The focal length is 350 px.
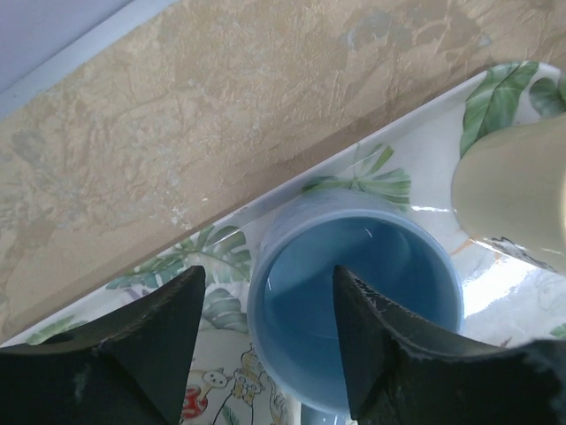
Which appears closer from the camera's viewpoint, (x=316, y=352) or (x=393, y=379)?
(x=393, y=379)

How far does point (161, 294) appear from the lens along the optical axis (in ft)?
0.352

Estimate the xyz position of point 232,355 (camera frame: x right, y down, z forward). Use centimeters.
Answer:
(-3.3, 8.4, 20.7)

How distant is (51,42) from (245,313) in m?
0.223

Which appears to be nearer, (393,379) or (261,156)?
(393,379)

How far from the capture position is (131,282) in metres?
0.231

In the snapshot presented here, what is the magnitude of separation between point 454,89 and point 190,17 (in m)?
0.170

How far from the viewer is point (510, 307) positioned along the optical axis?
0.227 meters

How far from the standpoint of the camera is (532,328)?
0.749ft

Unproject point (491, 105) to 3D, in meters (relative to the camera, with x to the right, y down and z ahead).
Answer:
(0.127, -0.068, 0.213)

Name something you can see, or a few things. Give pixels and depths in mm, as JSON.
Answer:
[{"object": "light blue cup", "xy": [305, 297], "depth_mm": 228}]

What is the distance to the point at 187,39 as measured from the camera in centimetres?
22.1

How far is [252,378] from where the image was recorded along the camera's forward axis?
19.3 cm

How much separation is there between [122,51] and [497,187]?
0.239m

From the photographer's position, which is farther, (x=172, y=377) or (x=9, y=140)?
(x=9, y=140)

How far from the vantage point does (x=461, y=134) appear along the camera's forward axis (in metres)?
0.215

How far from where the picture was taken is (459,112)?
0.702 feet

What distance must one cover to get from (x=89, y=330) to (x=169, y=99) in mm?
182
